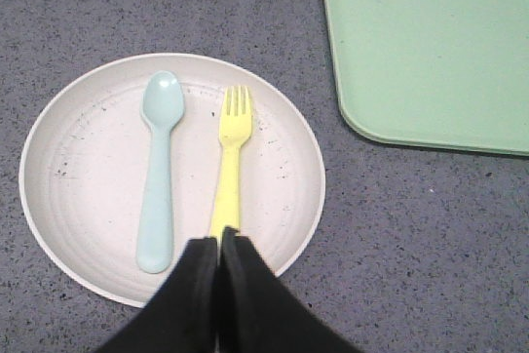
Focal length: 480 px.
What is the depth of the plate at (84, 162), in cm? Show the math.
True size ≈ 19.7 cm
Edges: (23, 207), (316, 140)
Size in the image = sqrt((316 - 23)^2 + (207 - 140)^2) = 301 px
Distance = focal length * true size / size in the image = 480 * 19.7 / 301 = 31.4 cm
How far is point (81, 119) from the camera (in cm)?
34.9
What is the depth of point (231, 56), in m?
0.415
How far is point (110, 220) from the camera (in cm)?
31.5
